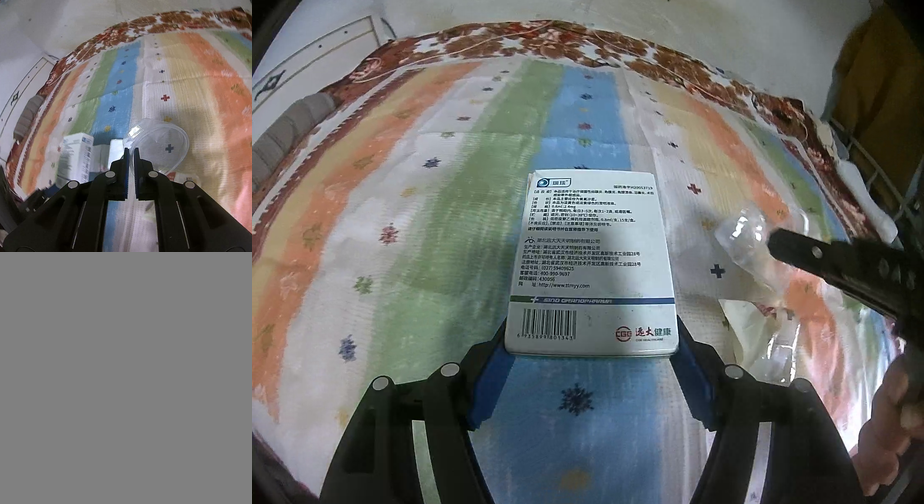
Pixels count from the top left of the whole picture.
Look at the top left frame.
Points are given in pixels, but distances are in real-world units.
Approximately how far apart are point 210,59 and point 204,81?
12.5 centimetres

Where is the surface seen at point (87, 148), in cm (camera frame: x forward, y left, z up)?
(17.0, 5.7, -3.5)

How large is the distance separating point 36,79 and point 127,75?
3.513 ft

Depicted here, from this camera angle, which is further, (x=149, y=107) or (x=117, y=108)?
(x=117, y=108)

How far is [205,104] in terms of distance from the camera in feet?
0.66

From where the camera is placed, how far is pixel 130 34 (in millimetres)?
594

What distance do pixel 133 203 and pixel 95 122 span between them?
0.23 metres

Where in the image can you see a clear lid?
(162, 145)

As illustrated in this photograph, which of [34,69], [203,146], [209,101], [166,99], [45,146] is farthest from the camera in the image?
[34,69]

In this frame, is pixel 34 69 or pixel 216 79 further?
pixel 34 69

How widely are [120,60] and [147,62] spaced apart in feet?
0.51

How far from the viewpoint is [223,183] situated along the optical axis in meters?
0.12

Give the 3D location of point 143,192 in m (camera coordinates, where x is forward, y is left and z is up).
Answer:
(0.066, -0.011, -0.042)

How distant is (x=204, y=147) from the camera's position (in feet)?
0.55

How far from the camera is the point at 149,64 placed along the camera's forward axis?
0.35 m

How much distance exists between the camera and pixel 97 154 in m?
0.26

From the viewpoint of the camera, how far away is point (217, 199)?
0.11m

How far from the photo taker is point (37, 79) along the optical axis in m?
0.88
